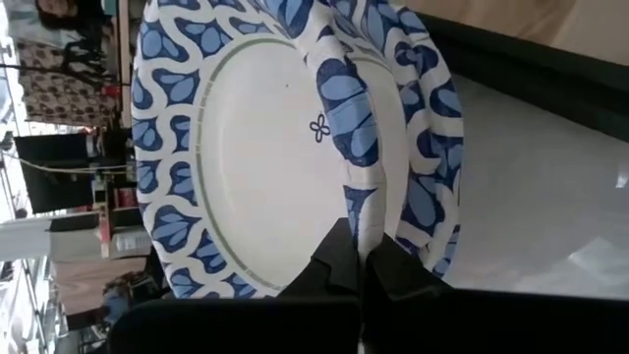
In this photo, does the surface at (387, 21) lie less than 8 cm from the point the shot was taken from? No
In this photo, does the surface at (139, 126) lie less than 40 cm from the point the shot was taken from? Yes
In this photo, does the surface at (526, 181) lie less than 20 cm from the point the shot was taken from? Yes
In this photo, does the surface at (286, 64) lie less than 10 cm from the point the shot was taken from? No
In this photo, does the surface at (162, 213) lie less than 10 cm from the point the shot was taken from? No
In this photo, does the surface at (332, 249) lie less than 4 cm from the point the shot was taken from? No
